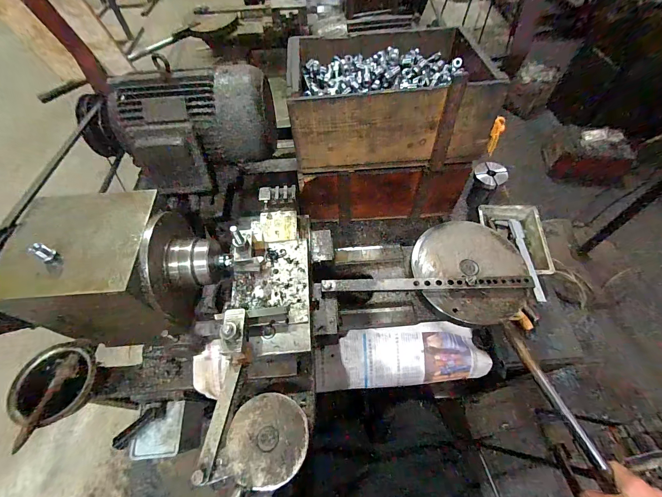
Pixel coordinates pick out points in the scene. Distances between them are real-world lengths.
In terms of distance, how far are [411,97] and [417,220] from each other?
312 millimetres

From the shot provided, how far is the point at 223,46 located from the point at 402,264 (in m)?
1.108

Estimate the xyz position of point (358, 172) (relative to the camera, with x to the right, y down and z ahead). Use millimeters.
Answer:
(55, -153, 623)

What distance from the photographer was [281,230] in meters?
0.554

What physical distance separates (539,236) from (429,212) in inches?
9.39

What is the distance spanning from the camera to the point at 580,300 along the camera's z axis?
1288 mm

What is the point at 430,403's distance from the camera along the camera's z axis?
566 mm

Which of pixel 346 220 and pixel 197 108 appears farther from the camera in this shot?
pixel 346 220

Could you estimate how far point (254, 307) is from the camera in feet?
1.432

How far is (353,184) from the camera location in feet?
2.144

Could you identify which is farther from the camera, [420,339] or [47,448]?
[47,448]

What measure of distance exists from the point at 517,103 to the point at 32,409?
9.366 feet

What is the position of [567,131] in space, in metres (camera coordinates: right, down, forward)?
(1.385, -0.684, 1.805)

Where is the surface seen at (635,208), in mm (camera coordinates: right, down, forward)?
(1223, -159, 1243)

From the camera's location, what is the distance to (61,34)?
2.228ft

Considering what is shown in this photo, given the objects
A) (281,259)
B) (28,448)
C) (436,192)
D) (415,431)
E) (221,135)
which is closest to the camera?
(281,259)

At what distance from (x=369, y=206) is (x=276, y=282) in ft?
1.114

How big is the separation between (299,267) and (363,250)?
0.485ft

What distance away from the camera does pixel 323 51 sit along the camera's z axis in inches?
24.60

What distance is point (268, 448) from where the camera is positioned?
373 millimetres

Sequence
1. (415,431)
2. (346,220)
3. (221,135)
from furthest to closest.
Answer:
1. (346,220)
2. (221,135)
3. (415,431)

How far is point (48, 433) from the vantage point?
1.146m
